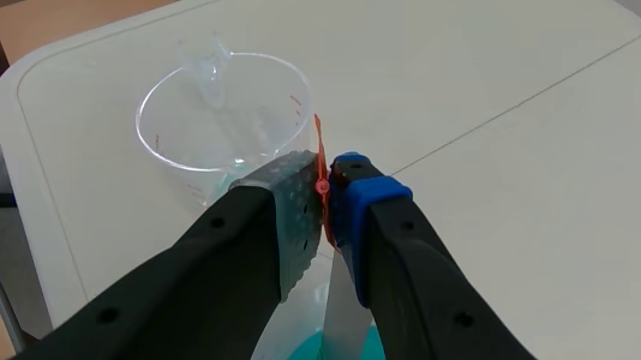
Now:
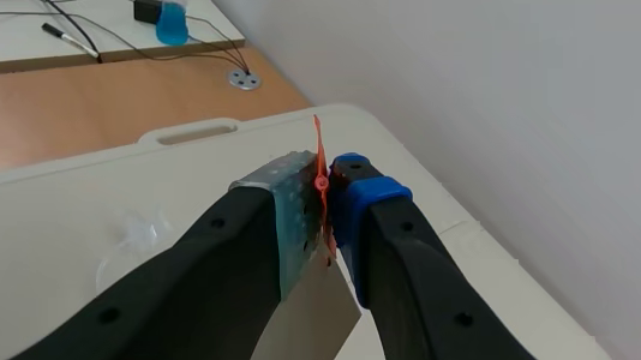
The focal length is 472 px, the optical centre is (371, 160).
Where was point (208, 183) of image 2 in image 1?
[291, 25]
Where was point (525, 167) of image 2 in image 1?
out of view
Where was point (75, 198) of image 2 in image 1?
[138, 58]
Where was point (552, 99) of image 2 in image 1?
out of view
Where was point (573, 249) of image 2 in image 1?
out of view
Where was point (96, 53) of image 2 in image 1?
out of view
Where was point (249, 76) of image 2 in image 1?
out of view
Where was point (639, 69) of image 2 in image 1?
out of view
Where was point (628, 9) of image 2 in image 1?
out of view
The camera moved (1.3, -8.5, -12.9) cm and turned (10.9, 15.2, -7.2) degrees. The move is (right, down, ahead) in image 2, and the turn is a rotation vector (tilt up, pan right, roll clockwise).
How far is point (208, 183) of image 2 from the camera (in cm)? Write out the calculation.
Same point in image 1: (291, 25)
Lens distortion: small
Corrected for the turn = (291, 25) rotated by (-10.9, -15.2, 7.2) degrees = (172, 94)
Shift in y = 94 − 183 = -89 px
Pixels from centre = 94 − 160 = -66 px
Depth = (focal length × move down − pixels from centre × move ahead) / shift = (472 × (-8.5) − (-66) × (-12.9)) / (-89) = (-4012 − 851.4) / (-89) = -4863.4 / (-89) = 54.6 cm
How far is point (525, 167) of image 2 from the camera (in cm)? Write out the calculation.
Same point in image 1: out of view, so can't triangulate
Estimated depth ≈ 73.1 cm
